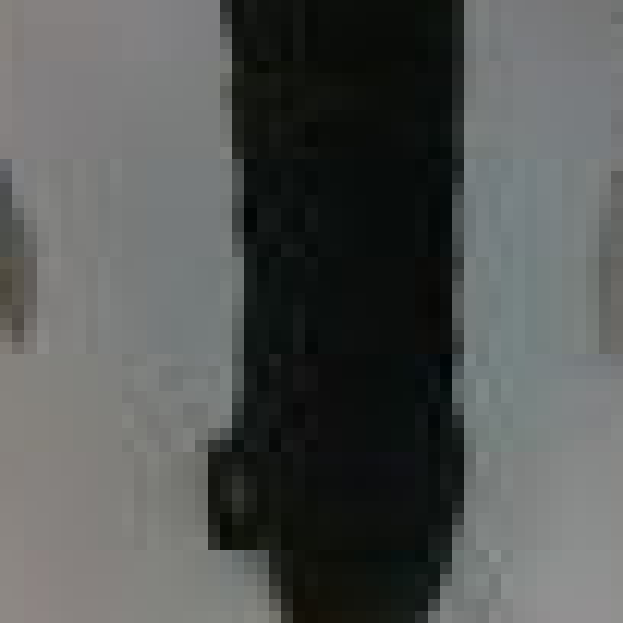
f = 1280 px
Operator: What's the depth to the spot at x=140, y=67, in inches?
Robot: ~9.1 in
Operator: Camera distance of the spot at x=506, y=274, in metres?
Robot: ~0.242 m
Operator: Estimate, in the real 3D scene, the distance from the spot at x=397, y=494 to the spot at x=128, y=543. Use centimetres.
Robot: ~9.8 cm
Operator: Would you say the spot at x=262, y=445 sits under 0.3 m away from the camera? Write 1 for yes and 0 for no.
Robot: 1
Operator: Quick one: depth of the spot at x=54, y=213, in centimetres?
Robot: ~23.7 cm
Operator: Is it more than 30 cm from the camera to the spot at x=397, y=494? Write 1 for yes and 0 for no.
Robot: 0
